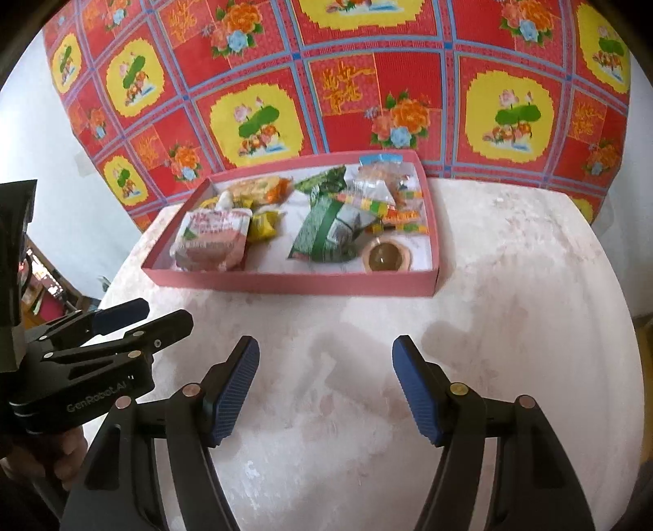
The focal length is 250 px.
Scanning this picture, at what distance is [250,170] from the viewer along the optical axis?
0.301m

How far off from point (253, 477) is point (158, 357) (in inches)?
5.38

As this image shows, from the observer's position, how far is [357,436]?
125 millimetres

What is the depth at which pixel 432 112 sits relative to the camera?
20.5 cm

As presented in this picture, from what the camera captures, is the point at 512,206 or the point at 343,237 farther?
the point at 512,206

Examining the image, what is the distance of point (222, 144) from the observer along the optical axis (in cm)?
27.5

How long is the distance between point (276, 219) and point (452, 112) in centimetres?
22.4

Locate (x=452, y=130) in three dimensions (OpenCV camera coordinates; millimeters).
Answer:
(136, -154, 214)

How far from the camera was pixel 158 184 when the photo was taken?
1.095ft

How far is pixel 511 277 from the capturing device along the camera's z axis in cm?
16.2

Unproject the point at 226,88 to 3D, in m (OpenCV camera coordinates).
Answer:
(-0.114, -0.210, 0.211)

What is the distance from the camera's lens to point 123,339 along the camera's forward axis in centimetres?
10.1

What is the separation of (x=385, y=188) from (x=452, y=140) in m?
0.128

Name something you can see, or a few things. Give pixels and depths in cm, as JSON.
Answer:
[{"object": "red floral cloth", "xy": [367, 82], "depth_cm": 19.5}]

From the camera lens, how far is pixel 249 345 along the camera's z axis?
103 mm

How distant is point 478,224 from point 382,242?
10.3cm

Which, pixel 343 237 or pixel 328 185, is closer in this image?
pixel 343 237
